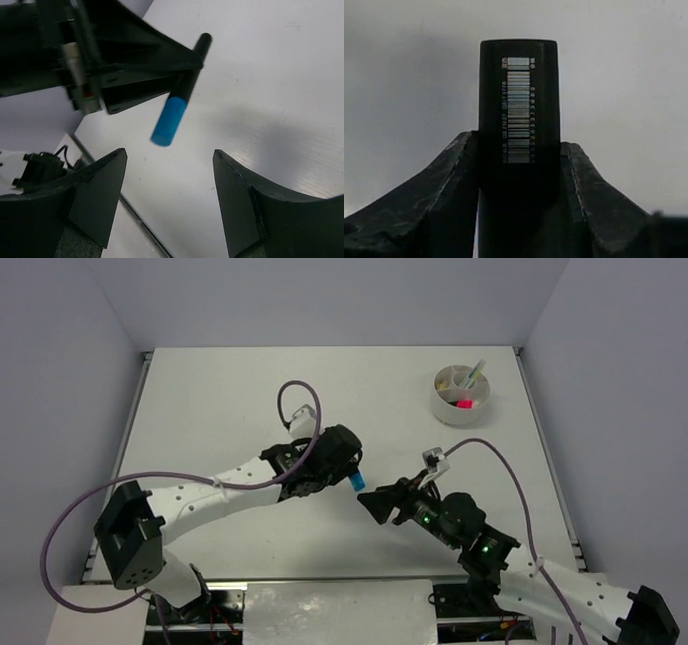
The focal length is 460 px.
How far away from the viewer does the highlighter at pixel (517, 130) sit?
14 centimeters
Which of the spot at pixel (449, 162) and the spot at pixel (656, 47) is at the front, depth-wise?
the spot at pixel (449, 162)
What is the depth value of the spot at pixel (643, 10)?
36 centimeters
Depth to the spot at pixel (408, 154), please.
29 centimeters
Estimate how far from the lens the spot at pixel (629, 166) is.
40 centimeters
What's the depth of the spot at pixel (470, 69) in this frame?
29 centimeters
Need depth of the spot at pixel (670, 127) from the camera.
41 centimeters
